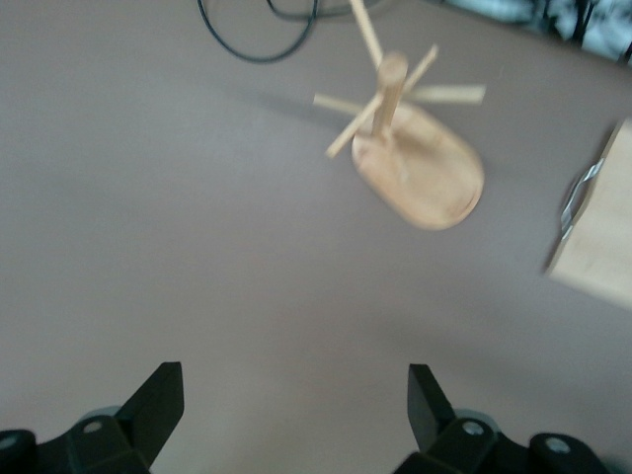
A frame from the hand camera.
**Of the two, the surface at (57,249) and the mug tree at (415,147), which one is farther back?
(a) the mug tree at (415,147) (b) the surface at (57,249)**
(b)

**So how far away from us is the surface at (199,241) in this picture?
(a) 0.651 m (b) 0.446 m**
(a)

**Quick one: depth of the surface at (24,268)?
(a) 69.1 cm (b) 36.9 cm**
(a)

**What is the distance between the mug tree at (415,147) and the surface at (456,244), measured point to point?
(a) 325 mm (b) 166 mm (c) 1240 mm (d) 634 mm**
(b)

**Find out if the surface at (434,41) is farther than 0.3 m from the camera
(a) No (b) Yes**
(b)

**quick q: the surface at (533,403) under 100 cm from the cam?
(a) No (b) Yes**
(b)

